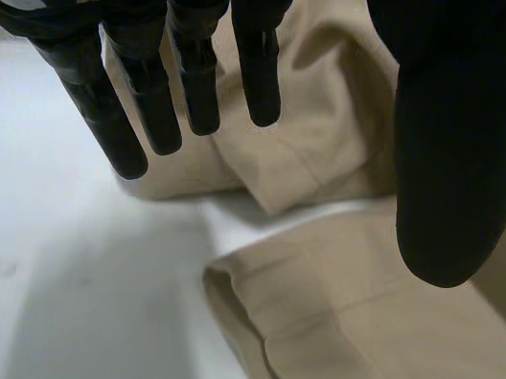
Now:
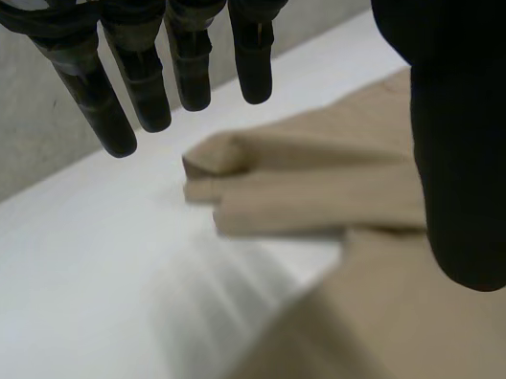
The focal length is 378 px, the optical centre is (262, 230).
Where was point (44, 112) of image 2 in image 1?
out of view
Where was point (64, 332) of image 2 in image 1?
[58, 155]
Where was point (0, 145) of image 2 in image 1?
out of view
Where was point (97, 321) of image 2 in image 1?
[98, 158]
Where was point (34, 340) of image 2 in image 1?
[23, 150]
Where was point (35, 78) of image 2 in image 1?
out of view
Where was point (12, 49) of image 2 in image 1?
out of view
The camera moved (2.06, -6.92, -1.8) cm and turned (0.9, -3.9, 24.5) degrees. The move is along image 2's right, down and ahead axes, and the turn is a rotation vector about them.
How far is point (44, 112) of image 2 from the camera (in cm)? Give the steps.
In image 1: out of view, so can't triangulate
Estimated depth ≈ 61.5 cm
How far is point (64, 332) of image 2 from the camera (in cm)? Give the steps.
In image 1: (58, 155)
Lens distortion: small
Without the rotation = (58, 155) rotated by (-0.9, 3.9, -24.5) degrees = (79, 246)
Parallax in y = 246 - 332 = -86 px
Pixels from centre = 246 - 230 = 16 px
Depth = (focal length * move down - pixels from centre * move ahead) / parallax = (378 * (-6.92) - 16 * (-1.8)) / (-86) = (-2615.76 - (-28.8)) / (-86) = -2586.96 / (-86) = 30.1 cm
